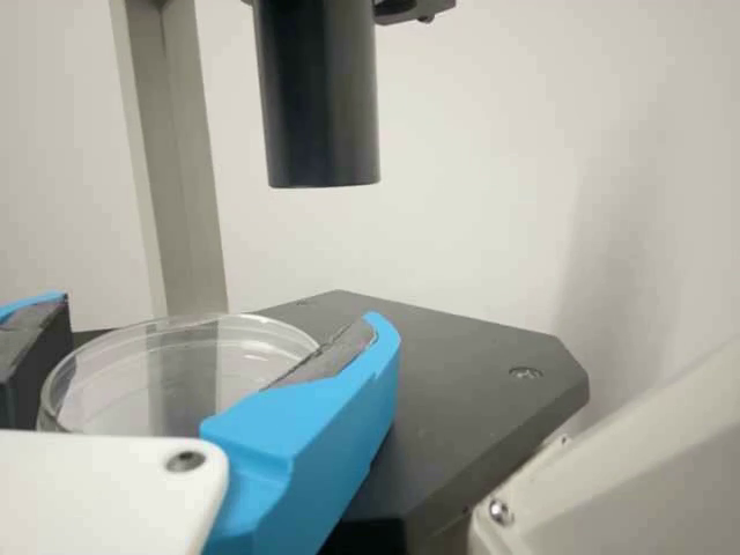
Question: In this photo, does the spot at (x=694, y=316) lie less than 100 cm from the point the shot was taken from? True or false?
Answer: True.

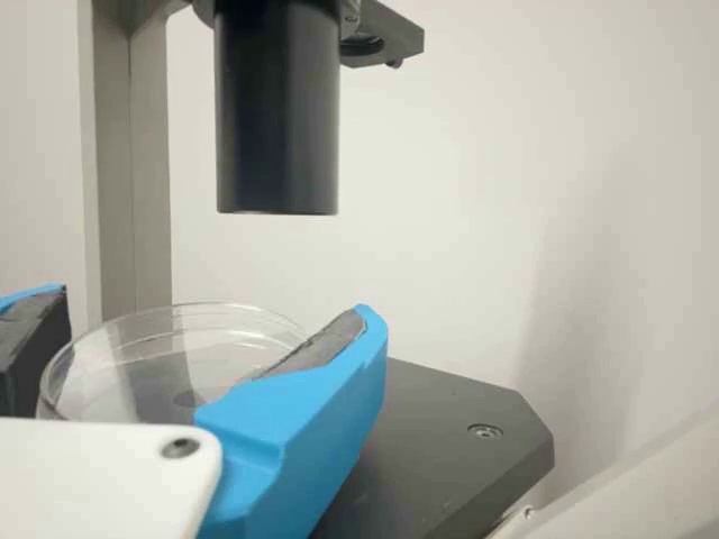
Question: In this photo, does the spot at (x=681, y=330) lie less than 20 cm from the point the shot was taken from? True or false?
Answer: False.

